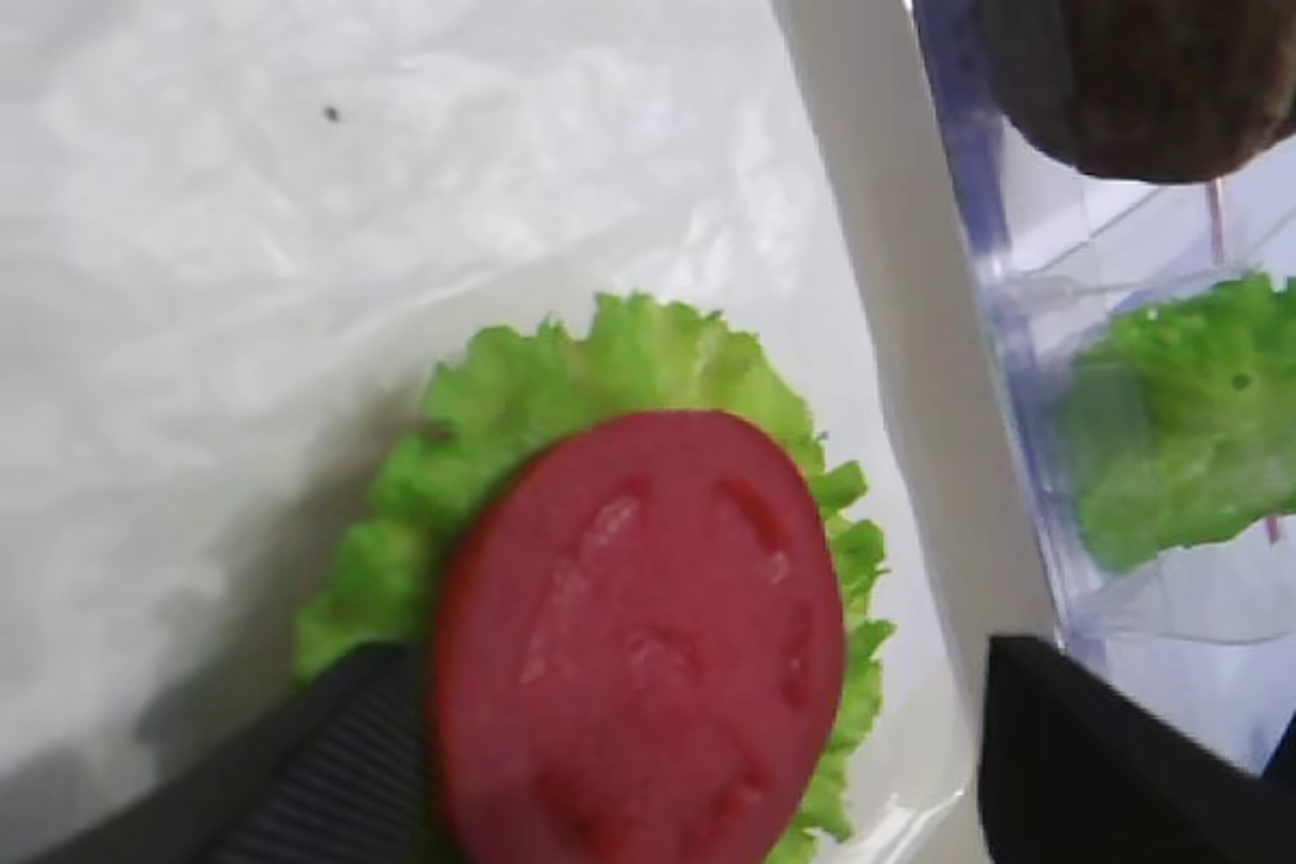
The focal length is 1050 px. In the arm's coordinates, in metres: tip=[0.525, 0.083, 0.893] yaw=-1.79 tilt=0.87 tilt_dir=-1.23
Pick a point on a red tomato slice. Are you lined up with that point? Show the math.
Red tomato slice: at (640, 621)
Going straight down, the gripper lands at: (528, 682)
Gap right in the image ≈ 0.020 m
Gap up in the image ≈ 0.007 m
Image right, in the arm's axes = (cos(yaw), sin(yaw)) = (cos(-1.79), sin(-1.79)) = (-0.217, -0.976)
Image up, in the arm's axes = (-sin(yaw), cos(yaw)) = (0.976, -0.217)
Move = gap right · image right + gap up · image up = 0.020 · (-0.217, -0.976) + 0.007 · (0.976, -0.217) = (0.002, -0.021) m
New position = tip + move = (0.525, 0.083) + (0.002, -0.021) = (0.527, 0.062) m
Length of the move = √(0.002² + (-0.021)²) = 0.021 m
Lined up (within 0.02 m)? 0.021 ≥ 0.02, so no
